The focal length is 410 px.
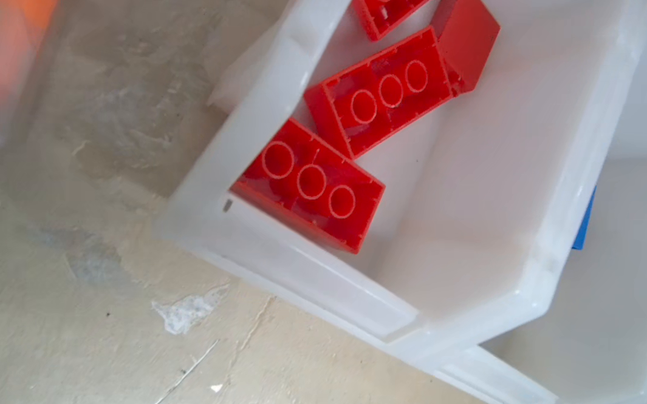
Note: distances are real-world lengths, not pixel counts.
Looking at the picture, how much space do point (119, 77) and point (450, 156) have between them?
15.0 cm

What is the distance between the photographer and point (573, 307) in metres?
0.241

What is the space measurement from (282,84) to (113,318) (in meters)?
0.110

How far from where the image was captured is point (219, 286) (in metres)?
0.172

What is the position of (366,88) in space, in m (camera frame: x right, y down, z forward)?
(0.019, -0.045, 0.182)

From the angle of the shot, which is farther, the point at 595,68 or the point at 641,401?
the point at 641,401

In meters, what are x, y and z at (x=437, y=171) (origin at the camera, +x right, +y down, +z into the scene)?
(0.058, -0.014, 0.211)

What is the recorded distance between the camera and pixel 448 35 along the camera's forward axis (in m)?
0.206

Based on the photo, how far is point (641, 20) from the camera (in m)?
0.175

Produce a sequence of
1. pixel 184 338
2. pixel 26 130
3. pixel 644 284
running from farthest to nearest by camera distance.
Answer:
pixel 644 284 → pixel 184 338 → pixel 26 130

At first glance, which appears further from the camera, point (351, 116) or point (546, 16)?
point (546, 16)

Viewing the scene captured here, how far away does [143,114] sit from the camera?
0.158 meters

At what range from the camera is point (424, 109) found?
0.626 feet

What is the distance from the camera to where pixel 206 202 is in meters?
0.122

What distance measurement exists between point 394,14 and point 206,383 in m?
0.170

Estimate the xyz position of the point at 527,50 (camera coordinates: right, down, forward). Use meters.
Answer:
(0.099, -0.068, 0.203)

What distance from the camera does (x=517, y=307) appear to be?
5.86 inches

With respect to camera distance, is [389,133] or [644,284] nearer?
[389,133]

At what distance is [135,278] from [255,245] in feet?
0.181

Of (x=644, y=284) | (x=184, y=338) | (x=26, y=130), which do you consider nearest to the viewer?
(x=26, y=130)

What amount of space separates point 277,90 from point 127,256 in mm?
95

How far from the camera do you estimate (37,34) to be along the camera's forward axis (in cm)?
12.9

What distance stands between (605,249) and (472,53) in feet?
0.463
